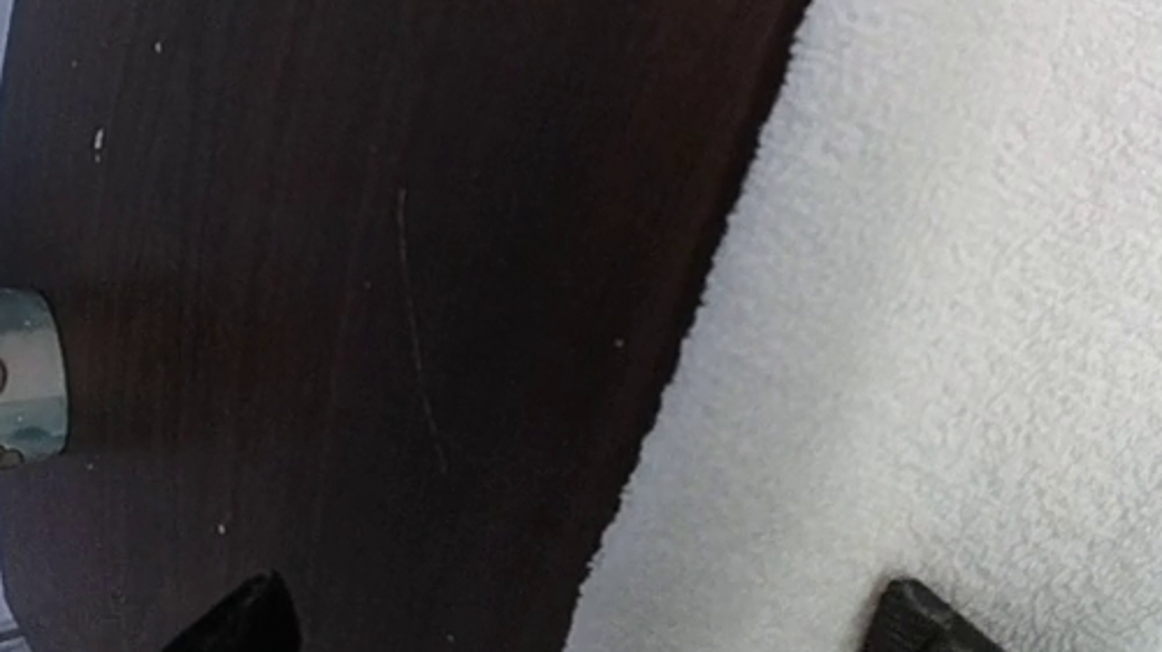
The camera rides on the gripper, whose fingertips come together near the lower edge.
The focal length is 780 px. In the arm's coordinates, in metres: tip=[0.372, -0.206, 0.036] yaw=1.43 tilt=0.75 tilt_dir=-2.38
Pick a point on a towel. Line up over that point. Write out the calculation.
Towel: at (991, 349)
Where the gripper would land: (679, 569)
Offset right in the picture ≈ 0.045 m
Offset up in the picture ≈ 0.038 m
Picture right, in the arm's axes = (cos(yaw), sin(yaw)) = (cos(1.43), sin(1.43)) = (0.140, 0.990)
Picture up, in the arm's axes = (-sin(yaw), cos(yaw)) = (-0.990, 0.140)
Move = offset right × picture right + offset up × picture up = 0.045 × (0.140, 0.990) + 0.038 × (-0.990, 0.140) = (-0.031, 0.050) m
New position = tip + move = (0.372, -0.206) + (-0.031, 0.050) = (0.341, -0.156) m
Distance to move = √((-0.031)² + 0.050²) = 0.059 m
Lined up to begin with (within 0.02 m)? 0.059 ≥ 0.02, so no
